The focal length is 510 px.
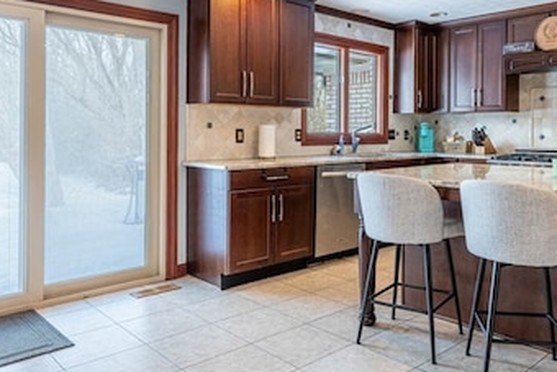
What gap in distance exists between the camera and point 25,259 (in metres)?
3.63

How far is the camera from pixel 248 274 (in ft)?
13.4

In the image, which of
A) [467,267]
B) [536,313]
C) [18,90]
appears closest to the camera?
[536,313]

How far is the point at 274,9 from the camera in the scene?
14.0ft

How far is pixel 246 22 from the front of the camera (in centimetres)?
409

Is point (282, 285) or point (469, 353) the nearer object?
point (469, 353)

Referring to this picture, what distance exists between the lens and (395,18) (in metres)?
5.44

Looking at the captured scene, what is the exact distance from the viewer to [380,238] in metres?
2.70

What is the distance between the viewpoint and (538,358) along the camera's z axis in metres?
2.55

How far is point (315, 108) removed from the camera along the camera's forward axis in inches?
203

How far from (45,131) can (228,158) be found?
4.73 ft

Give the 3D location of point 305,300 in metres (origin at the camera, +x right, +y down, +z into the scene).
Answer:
(0.21, 0.78, 3.62)

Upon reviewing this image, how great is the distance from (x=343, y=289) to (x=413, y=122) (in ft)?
9.88

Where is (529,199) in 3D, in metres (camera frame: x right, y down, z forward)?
(1.06, 0.06, 2.04)

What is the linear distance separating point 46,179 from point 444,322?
277 cm

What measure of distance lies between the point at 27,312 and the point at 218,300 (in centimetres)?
119

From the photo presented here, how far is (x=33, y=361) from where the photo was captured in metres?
2.87

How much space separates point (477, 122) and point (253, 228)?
3250 mm

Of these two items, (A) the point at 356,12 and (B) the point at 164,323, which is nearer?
(B) the point at 164,323

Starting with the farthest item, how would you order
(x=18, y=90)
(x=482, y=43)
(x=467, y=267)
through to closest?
(x=482, y=43), (x=18, y=90), (x=467, y=267)

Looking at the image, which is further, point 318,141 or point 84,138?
point 318,141

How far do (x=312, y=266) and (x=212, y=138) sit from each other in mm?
1388

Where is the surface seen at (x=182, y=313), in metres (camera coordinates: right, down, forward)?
(-0.59, 0.80, 3.46)
